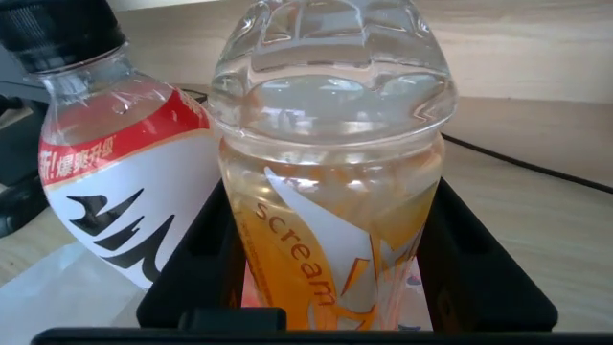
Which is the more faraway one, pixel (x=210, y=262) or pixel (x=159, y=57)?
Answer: pixel (x=159, y=57)
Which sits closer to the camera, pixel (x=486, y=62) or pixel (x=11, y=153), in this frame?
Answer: pixel (x=486, y=62)
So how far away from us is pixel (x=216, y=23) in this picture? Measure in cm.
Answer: about 44 cm
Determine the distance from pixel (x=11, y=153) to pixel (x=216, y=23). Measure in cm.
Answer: about 32 cm
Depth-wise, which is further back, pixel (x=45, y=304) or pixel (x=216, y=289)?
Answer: pixel (x=45, y=304)
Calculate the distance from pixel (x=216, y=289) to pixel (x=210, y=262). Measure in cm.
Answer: about 1 cm
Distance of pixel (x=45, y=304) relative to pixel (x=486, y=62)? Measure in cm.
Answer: about 46 cm
